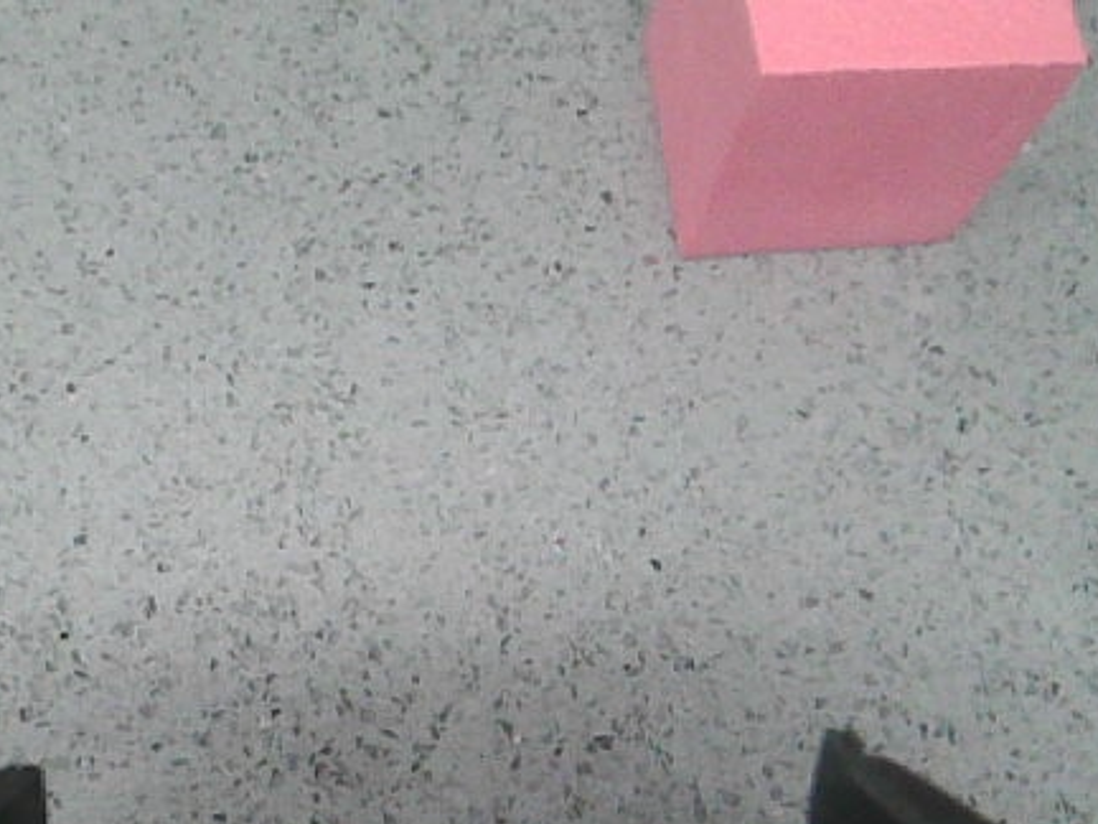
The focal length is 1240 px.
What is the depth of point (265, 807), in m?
0.23
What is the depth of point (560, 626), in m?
0.24
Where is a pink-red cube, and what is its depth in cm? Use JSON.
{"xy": [822, 120], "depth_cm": 22.9}
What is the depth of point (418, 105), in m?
0.28
